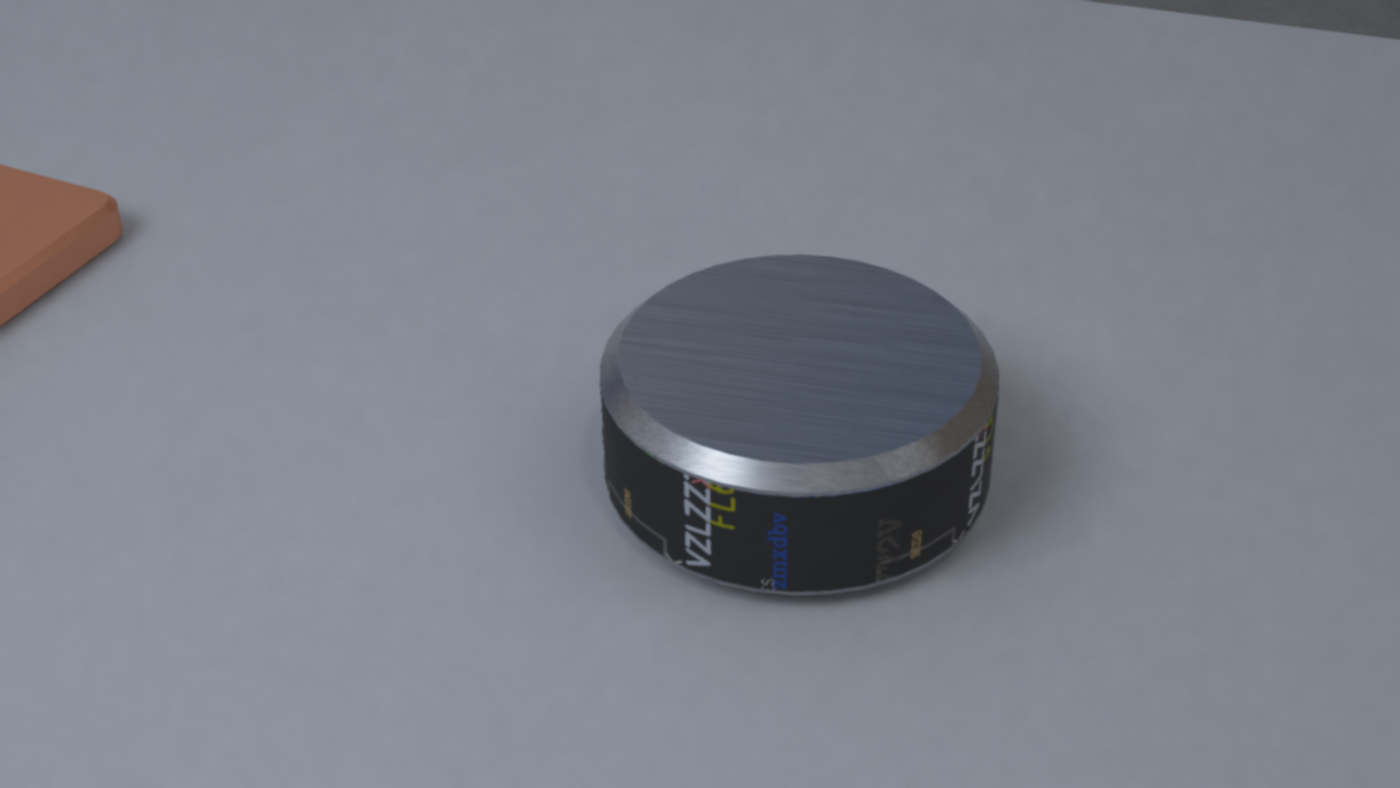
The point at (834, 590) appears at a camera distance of 392 millimetres.
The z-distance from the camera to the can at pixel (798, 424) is 387 millimetres.
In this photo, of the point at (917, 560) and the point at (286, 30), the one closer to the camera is the point at (917, 560).
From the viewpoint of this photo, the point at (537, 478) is 430 millimetres away.
